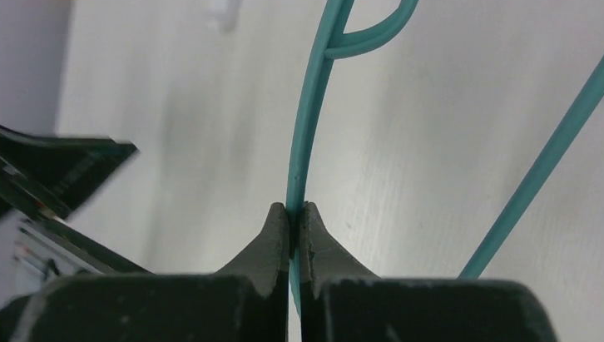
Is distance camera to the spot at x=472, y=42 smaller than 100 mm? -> No.
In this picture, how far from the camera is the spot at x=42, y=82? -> 65.4 cm.
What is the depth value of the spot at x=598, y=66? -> 26.5 cm.
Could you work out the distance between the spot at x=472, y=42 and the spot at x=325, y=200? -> 19.7 cm.
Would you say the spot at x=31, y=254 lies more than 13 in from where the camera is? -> Yes.
